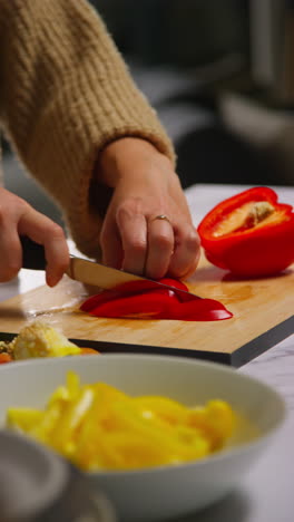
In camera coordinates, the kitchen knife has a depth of 110.5 centimetres.
